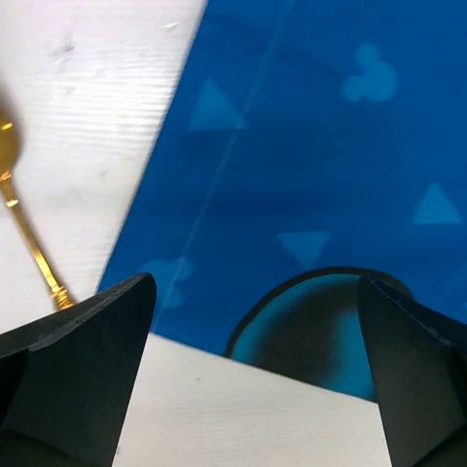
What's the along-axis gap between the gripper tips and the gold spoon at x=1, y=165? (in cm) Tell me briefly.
Looks like 8.5 cm.
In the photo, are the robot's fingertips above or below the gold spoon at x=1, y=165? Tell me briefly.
In the photo, the robot's fingertips are below the gold spoon at x=1, y=165.
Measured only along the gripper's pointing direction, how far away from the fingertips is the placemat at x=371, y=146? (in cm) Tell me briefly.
Roughly 12.1 cm.
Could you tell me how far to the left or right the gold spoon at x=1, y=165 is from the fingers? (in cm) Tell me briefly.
Maybe 14.7 cm to the left.
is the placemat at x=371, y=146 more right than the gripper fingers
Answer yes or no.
yes
